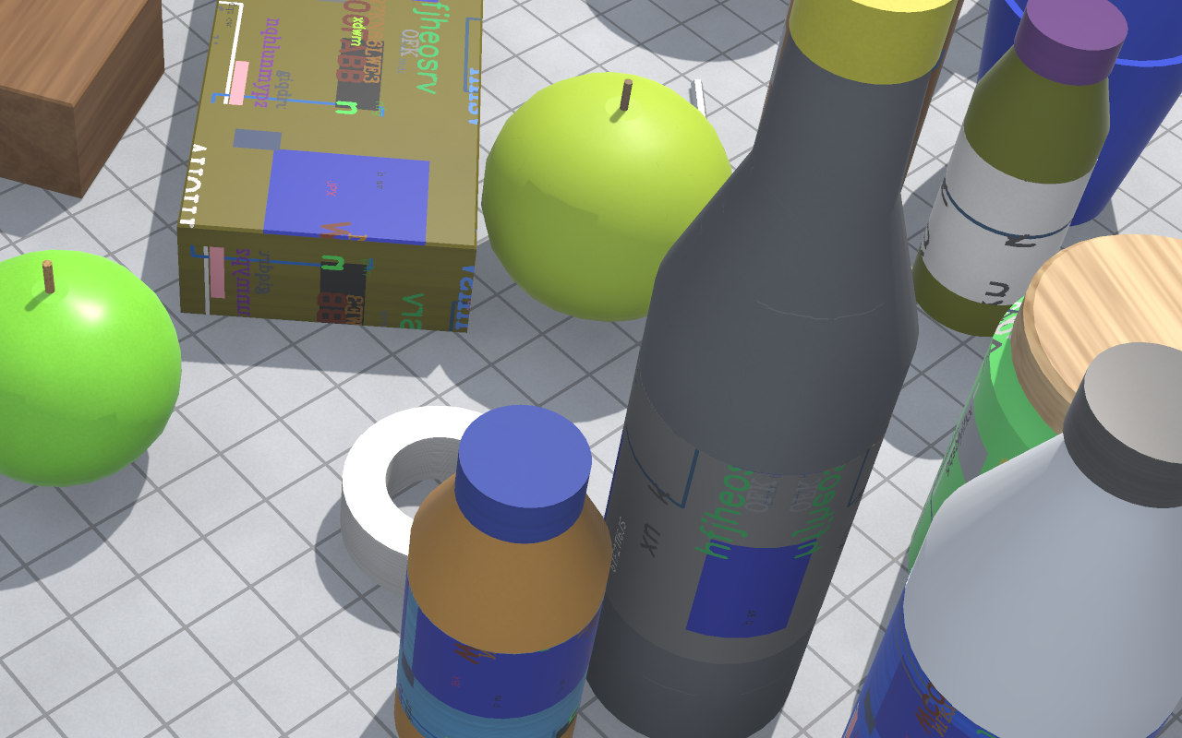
Query: The bottle @ [503, 585] is less than 40 inches from camera, true? Reply YES or NO.
Result: YES
Query: Distance of the point at [518, 219] from the lens, in inches? Round it. Use a full sentence.
Result: The range from the camera to the point at [518, 219] is 23 inches.
Query: What distance separates the point at [953, 526] from the camera, in inches? Round it. Use a full sentence.
Result: Seen from the camera, the point at [953, 526] lies at a depth of 16 inches.
